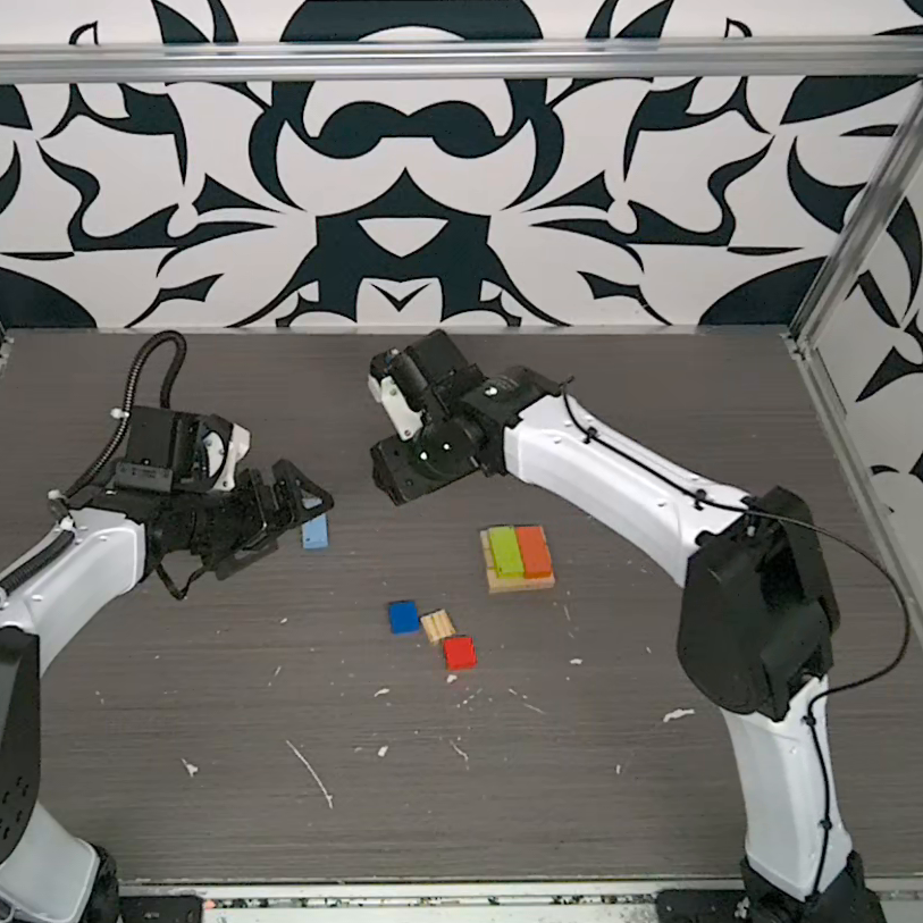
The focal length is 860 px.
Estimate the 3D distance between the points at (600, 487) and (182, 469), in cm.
35.8
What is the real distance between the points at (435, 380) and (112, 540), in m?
0.297
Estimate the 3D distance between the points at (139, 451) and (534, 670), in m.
0.478
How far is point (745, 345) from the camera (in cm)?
124.6
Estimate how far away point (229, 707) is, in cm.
90.0
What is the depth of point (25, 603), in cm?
51.6
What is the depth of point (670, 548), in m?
0.566
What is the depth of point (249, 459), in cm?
88.1
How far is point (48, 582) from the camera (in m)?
0.547
